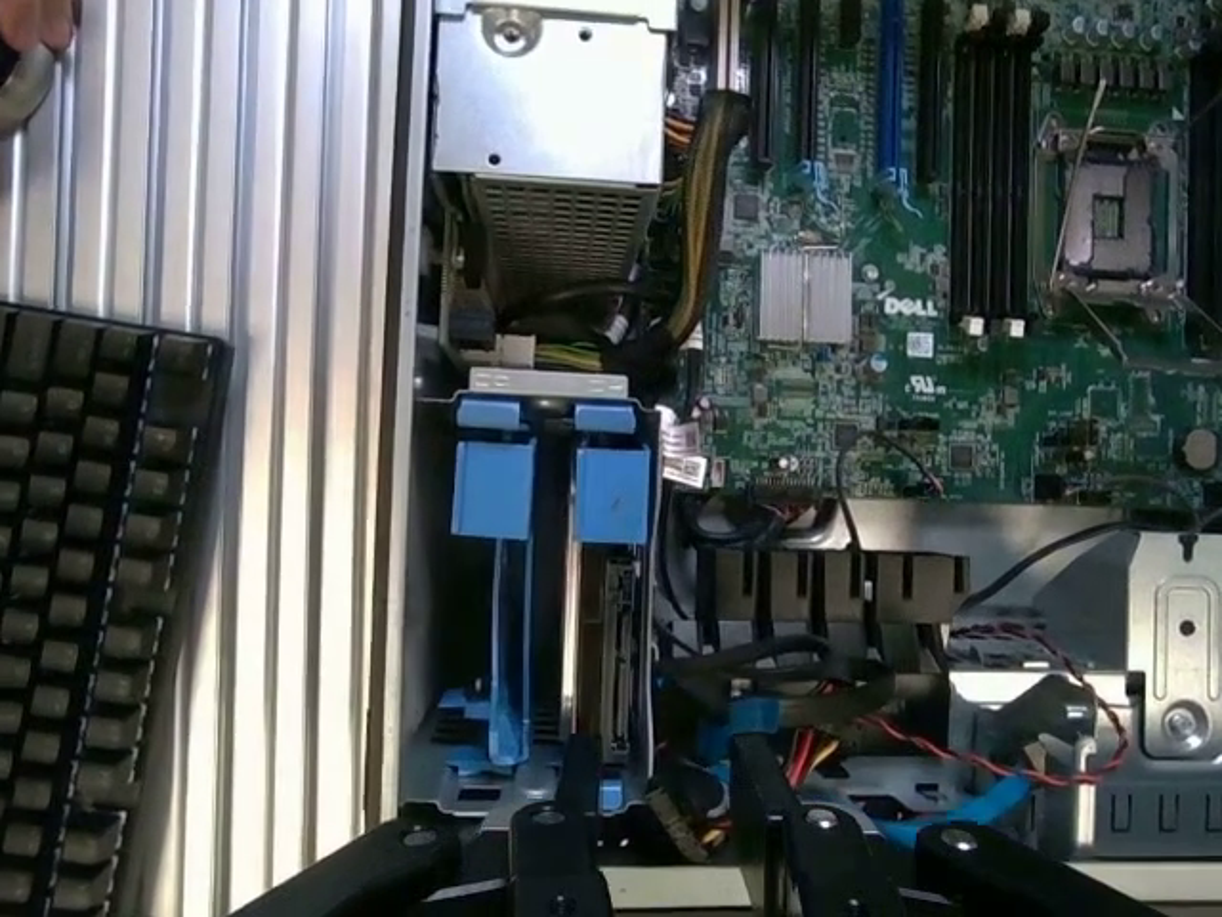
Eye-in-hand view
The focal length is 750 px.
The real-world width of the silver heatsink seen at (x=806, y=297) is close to 4.3 cm.
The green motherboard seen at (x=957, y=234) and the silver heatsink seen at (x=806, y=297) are 8.3 cm apart.
